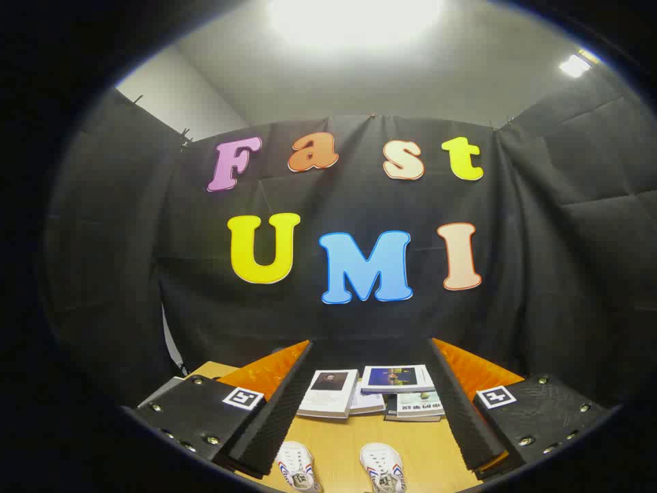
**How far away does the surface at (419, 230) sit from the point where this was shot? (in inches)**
33.0 in.

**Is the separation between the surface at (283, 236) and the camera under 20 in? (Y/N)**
N

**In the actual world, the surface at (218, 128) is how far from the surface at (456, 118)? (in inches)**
Somewhere around 98.5 in.

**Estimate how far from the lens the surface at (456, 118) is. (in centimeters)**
It's roughly 99.0 cm from the lens.

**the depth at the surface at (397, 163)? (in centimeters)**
It's roughly 92.4 cm from the lens.

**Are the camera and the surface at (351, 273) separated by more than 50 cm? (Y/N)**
Y

